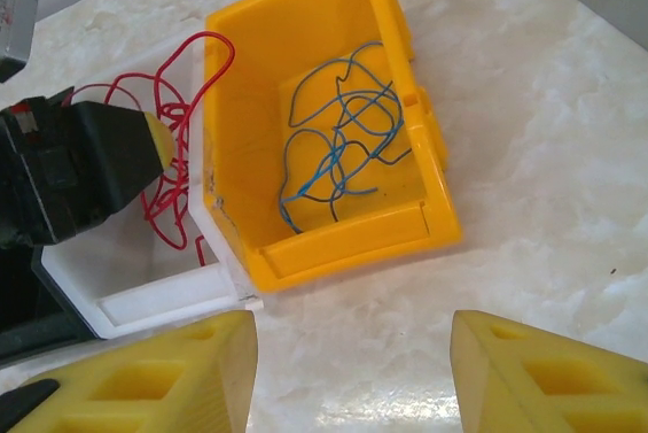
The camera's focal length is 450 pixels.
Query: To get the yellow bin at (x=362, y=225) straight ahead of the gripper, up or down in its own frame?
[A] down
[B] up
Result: A
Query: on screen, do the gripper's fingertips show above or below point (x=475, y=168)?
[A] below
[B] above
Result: A
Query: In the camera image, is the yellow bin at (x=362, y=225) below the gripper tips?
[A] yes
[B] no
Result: B
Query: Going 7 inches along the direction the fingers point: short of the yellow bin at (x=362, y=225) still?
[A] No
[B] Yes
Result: A
